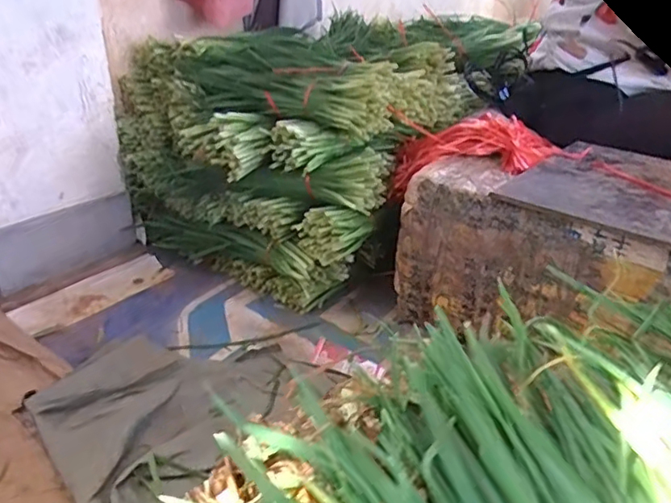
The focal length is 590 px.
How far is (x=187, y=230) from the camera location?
3.958 feet

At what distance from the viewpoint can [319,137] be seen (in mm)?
1064

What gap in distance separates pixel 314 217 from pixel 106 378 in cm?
42.3

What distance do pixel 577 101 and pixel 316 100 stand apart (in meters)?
0.565

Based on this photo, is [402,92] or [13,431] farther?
[402,92]

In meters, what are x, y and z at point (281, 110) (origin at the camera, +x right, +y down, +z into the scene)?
(-0.097, -0.251, 1.045)

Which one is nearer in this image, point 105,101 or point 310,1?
point 105,101

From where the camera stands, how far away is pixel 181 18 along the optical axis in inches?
58.92

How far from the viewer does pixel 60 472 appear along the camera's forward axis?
2.436 feet

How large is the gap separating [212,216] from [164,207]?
156 mm

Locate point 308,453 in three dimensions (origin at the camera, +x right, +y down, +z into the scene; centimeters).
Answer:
(-1.4, 10.6, 30.8)

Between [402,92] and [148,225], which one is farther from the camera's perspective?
[148,225]

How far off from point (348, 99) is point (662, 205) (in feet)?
1.724

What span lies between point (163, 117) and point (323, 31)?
2.781 feet

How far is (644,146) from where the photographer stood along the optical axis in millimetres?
1159

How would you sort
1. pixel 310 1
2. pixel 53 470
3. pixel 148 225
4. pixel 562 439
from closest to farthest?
pixel 562 439 → pixel 53 470 → pixel 148 225 → pixel 310 1

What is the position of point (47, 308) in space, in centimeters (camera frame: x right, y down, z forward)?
(-52.4, 10.3, 106.4)

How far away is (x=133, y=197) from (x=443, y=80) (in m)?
0.750

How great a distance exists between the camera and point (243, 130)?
1.102m

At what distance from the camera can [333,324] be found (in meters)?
1.086

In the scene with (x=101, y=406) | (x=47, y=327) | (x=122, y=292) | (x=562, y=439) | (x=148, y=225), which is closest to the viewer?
(x=562, y=439)

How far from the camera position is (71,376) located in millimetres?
892

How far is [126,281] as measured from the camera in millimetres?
1186
